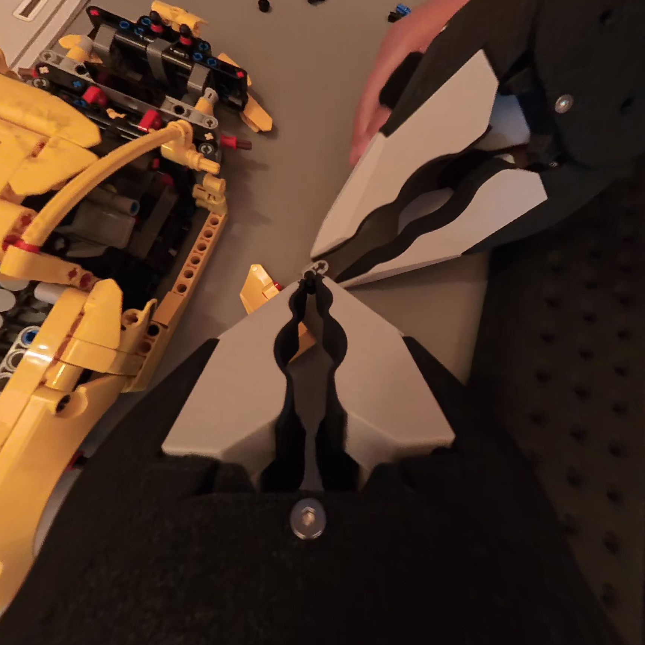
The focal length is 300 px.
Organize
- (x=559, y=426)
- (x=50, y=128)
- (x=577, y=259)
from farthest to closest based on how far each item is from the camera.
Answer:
(x=577, y=259) > (x=559, y=426) > (x=50, y=128)

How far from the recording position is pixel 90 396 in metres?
0.102

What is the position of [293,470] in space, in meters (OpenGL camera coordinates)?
(-0.014, -0.070, -0.147)

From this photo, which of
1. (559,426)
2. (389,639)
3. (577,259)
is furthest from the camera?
(577,259)

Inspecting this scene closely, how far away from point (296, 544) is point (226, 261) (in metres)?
0.140

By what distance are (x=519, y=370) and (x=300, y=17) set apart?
273 millimetres

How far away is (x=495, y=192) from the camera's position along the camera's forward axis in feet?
0.428

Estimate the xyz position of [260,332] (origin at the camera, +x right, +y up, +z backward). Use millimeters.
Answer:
(-20, -3, -97)

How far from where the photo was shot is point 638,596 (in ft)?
0.484

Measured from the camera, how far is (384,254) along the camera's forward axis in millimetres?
152

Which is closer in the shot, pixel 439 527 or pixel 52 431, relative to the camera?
pixel 439 527

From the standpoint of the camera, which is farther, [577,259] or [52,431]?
[577,259]

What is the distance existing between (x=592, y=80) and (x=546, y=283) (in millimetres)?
99

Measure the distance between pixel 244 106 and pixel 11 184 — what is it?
0.426ft

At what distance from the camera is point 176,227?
151 millimetres

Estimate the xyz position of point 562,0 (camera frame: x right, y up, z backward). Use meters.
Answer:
(0.077, 0.103, -0.093)

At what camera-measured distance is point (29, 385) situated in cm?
9.2

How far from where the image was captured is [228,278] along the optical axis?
0.159 m

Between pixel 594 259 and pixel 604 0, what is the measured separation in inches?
5.25

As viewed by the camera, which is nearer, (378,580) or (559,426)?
(378,580)

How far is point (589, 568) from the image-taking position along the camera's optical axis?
0.477 feet

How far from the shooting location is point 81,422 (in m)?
0.100

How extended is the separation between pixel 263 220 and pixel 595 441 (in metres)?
0.209
